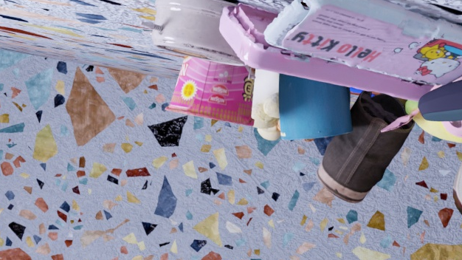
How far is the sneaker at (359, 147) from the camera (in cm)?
91.2
